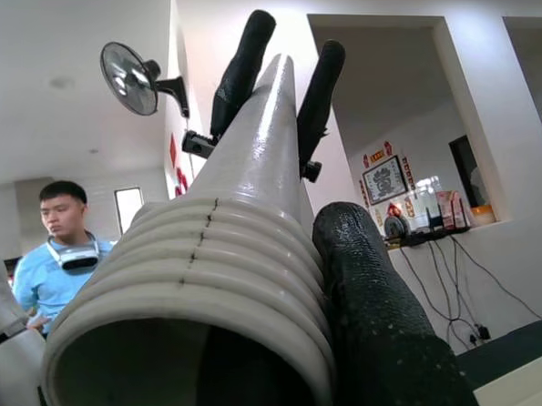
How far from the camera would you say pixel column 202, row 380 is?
Its depth is about 6.6 cm.
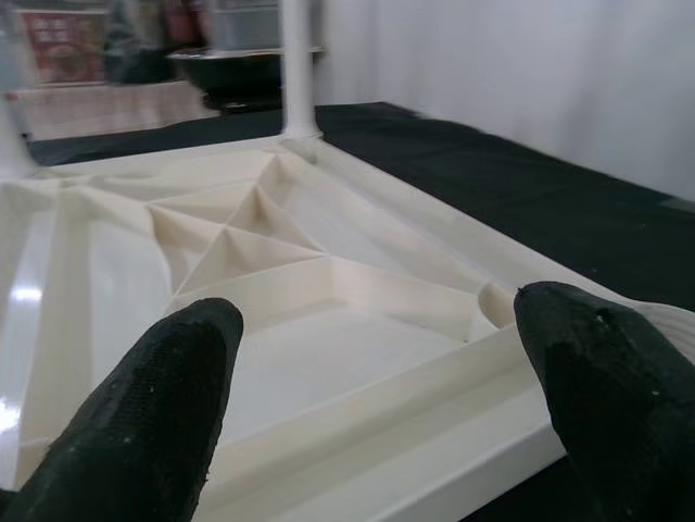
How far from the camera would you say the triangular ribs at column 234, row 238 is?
Its depth is about 33.7 cm.
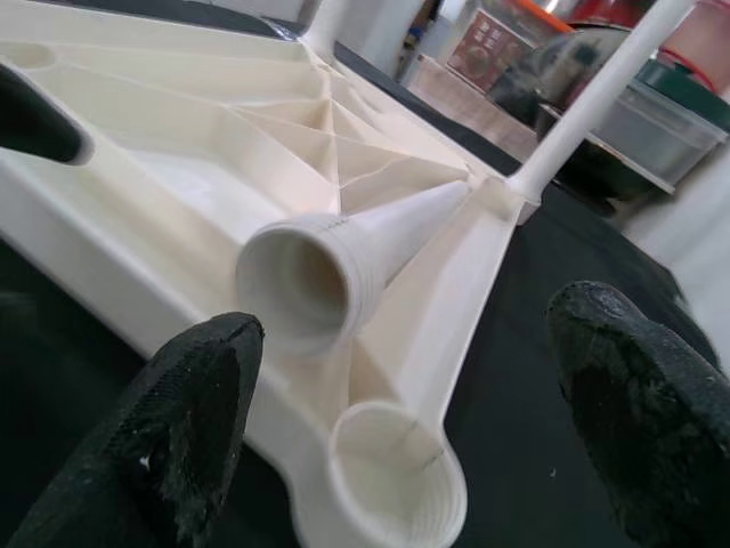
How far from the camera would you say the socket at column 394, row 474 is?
Its depth is about 15.3 cm.
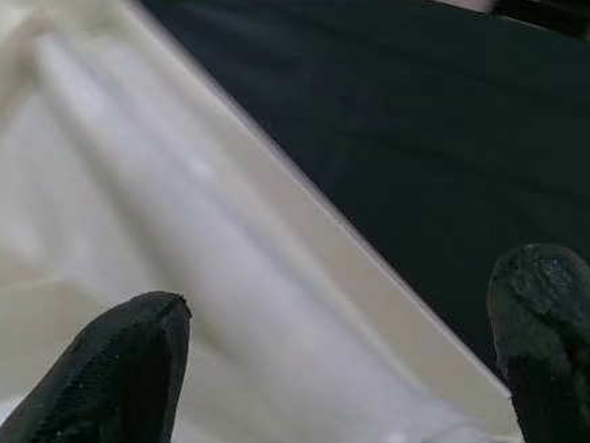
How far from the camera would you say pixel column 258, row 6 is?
Its depth is about 51.1 cm.
